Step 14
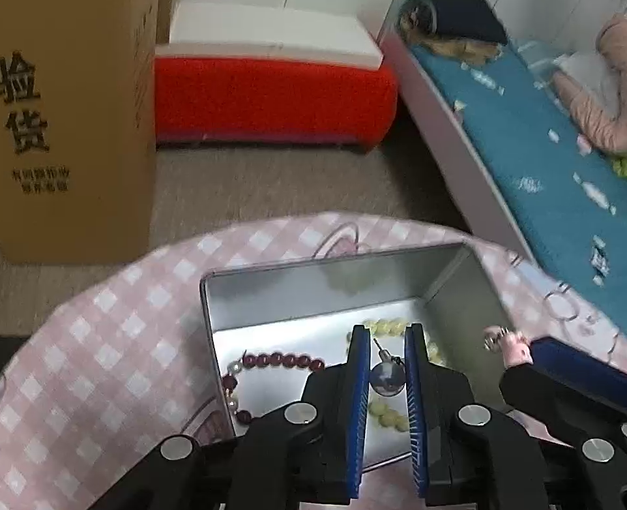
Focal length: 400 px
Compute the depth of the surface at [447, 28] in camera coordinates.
109.4 centimetres

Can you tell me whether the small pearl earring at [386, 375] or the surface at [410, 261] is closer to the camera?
the small pearl earring at [386, 375]

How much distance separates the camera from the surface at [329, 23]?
120.7 centimetres

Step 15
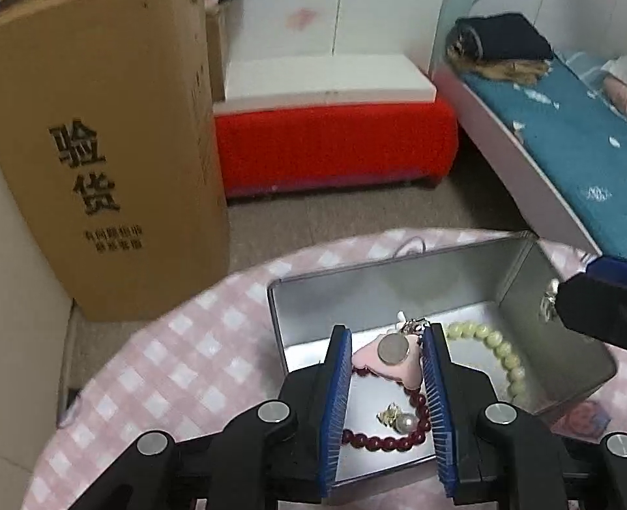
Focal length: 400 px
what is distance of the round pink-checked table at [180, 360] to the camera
23.0 centimetres

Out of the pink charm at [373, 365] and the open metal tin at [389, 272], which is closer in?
the pink charm

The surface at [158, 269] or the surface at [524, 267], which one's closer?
the surface at [524, 267]

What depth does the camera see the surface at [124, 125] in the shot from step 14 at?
70.3 centimetres

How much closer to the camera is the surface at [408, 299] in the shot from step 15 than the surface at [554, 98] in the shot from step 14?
103.1 centimetres

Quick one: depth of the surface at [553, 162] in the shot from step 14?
96.9 centimetres

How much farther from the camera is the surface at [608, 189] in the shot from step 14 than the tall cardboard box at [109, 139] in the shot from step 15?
31.4 centimetres

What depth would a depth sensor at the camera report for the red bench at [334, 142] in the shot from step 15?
119.9 centimetres

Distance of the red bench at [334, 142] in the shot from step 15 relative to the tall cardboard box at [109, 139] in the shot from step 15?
70.9 centimetres

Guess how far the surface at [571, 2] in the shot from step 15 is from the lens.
116.3 centimetres

